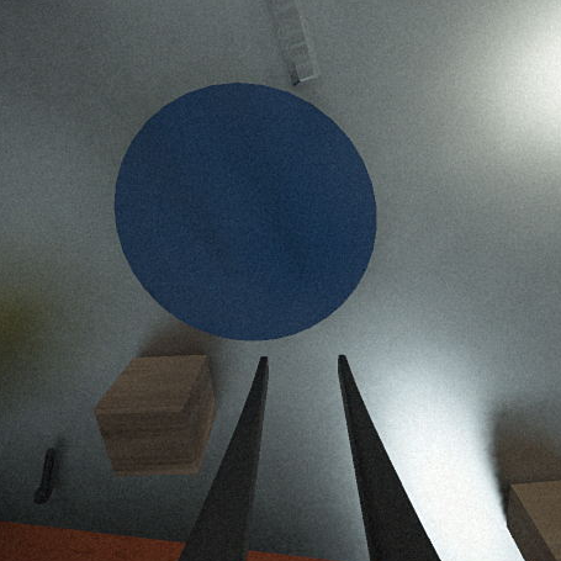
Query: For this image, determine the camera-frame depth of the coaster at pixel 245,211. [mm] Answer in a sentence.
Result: From the lens, the coaster at pixel 245,211 is about 116 mm away.
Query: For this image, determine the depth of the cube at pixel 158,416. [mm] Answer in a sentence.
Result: From the lens, the cube at pixel 158,416 is about 118 mm away.
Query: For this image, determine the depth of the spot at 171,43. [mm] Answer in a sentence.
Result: From the lens, the spot at 171,43 is about 101 mm away.
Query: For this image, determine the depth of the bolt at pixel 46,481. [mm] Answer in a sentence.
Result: From the lens, the bolt at pixel 46,481 is about 173 mm away.
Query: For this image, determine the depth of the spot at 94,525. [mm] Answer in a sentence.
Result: From the lens, the spot at 94,525 is about 193 mm away.
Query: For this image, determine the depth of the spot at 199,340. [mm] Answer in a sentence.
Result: From the lens, the spot at 199,340 is about 143 mm away.
